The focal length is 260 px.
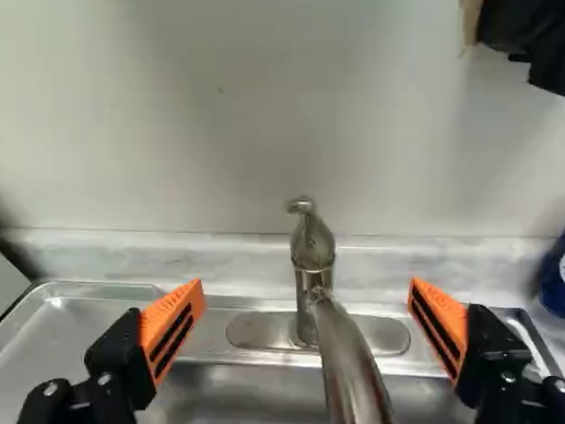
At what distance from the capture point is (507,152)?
283mm

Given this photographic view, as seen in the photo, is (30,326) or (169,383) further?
(30,326)

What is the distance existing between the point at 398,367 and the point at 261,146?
335 millimetres

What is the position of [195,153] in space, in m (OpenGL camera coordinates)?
(-0.109, 0.073, -0.343)

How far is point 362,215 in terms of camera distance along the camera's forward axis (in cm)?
36.7

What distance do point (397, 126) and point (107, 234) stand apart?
0.463 metres

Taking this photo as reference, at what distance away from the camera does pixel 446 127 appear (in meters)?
0.279

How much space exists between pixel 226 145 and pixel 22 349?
1.440 ft

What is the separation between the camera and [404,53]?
0.805 ft

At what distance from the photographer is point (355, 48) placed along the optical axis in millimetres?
250

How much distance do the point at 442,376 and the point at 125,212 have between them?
0.508 m

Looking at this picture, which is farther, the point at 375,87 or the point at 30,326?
the point at 30,326

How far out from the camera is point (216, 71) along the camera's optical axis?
28.1 centimetres

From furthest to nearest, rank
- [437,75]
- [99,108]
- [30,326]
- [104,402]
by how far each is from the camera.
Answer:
[30,326], [99,108], [437,75], [104,402]

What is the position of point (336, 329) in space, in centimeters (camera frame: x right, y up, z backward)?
(3.7, -8.2, -17.5)

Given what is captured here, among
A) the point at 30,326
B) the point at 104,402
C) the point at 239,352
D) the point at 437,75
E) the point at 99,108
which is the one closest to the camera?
the point at 104,402

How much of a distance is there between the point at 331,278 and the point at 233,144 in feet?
0.648

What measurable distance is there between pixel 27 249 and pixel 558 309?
32.44 inches

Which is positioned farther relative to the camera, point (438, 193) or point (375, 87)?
point (438, 193)

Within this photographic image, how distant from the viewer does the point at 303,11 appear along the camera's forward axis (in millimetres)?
240

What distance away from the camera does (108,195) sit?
40.5 centimetres

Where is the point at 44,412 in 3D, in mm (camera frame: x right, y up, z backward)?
(-86, -73, -94)

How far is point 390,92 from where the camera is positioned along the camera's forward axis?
0.267m
